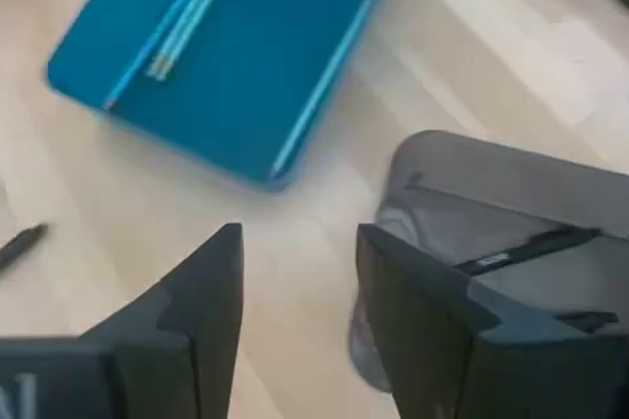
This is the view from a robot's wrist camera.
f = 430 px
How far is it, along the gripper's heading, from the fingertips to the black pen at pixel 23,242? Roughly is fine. 19 centimeters.
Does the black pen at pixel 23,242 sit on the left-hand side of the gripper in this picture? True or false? True
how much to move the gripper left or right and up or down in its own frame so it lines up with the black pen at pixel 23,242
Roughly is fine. 19 centimeters left, 11 centimeters down.
